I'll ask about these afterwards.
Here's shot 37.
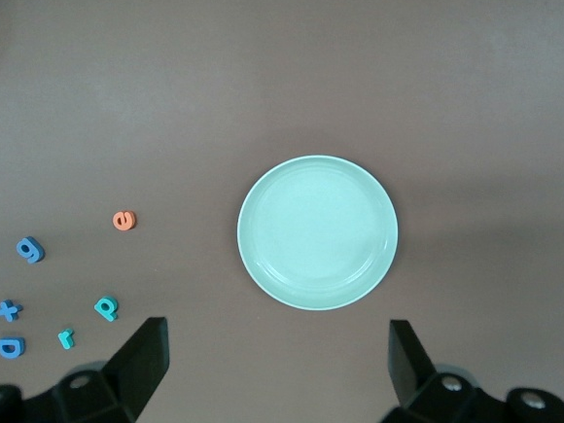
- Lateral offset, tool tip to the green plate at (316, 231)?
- Roughly 2.6 cm right for the green plate at (316, 231).
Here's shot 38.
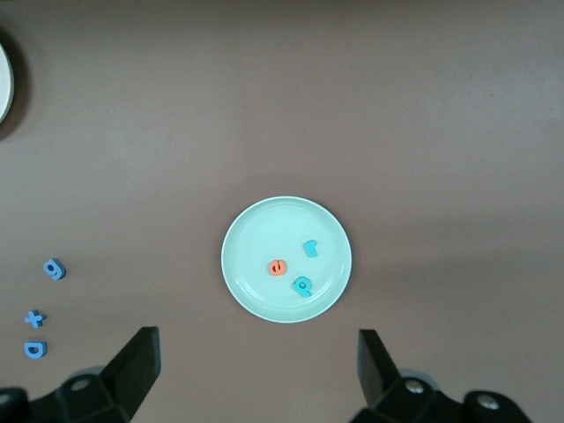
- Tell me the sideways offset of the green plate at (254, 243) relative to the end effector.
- Close to 3.2 cm left.
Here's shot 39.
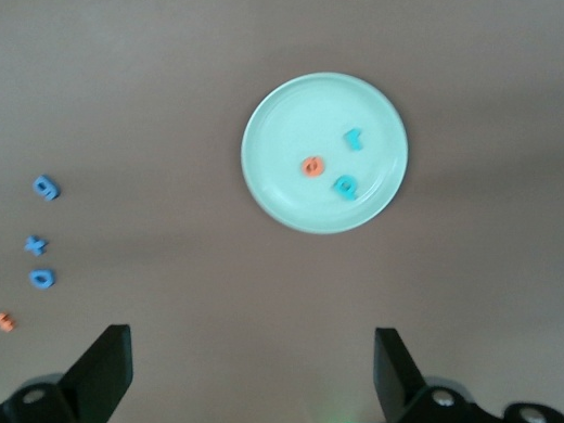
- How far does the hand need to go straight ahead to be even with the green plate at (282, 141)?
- Approximately 37.6 cm.
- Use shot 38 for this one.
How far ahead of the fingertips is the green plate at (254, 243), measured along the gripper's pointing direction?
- Looks like 37.6 cm.
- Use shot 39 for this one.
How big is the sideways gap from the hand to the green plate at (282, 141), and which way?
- 1.2 cm right, roughly.
